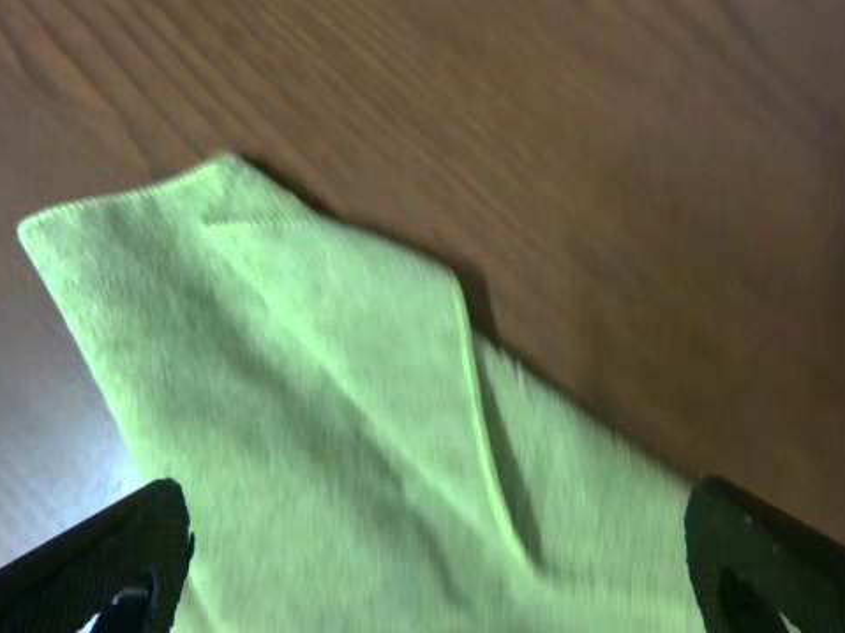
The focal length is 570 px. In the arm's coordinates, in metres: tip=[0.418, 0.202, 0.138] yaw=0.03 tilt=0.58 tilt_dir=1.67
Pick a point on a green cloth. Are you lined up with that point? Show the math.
Green cloth: pixel (417, 499)
Going straight down, the gripper lands at: (445, 449)
Error right in the image ≈ -0.012 m
Error up in the image ≈ -0.021 m
Image right, in the arm's axes = (cos(yaw), sin(yaw)) = (cos(0.03), sin(0.03)) = (1.000, 0.030)
Image up, in the arm's axes = (-sin(yaw), cos(yaw)) = (-0.030, 1.000)
Move = error right × image right + error up × image up = -0.012 × (1.000, 0.030) + (-0.021) × (-0.030, 1.000) = (-0.011, -0.021) m
Goal = tip + move = (0.418, 0.202) + (-0.011, -0.021) = (0.407, 0.181) m
Distance to move = √((-0.011)² + (-0.021)²) = 0.024 m
Lined up (within 0.02 m)? 0.024 ≥ 0.02, so no
